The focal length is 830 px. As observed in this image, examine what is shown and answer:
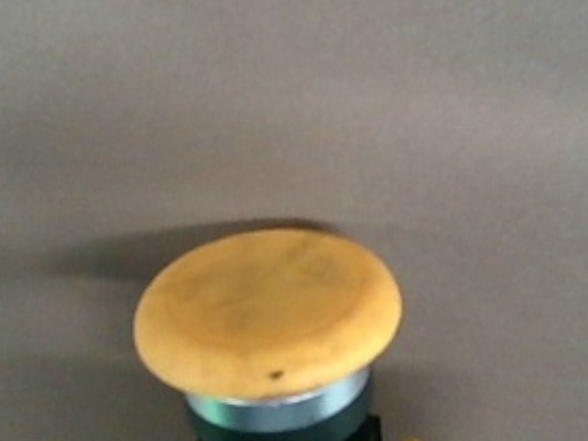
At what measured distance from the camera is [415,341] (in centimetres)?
14.7

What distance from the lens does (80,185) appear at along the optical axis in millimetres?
136

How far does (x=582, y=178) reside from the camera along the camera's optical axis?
0.13 m

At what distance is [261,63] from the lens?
127mm

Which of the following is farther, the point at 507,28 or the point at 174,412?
the point at 174,412

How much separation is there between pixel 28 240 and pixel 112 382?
0.03 metres

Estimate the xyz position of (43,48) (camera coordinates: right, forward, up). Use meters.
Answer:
(-0.037, 0.127, 0.025)

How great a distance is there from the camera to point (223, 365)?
0.11 meters

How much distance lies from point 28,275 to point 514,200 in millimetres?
82

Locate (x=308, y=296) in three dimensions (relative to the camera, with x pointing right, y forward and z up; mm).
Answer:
(2, 122, -11)

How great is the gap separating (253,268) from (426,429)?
0.05m

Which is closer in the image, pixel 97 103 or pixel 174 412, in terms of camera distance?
pixel 97 103

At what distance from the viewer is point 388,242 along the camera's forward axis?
0.456 ft

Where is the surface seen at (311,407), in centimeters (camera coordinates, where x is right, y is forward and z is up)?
(0.3, 11.9, -2.7)

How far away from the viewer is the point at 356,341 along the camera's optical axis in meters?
0.12

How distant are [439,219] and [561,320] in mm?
30

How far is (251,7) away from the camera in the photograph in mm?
124

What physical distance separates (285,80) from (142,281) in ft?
0.14

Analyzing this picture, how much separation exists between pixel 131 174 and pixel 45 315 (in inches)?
1.24

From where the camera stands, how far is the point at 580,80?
0.13 m
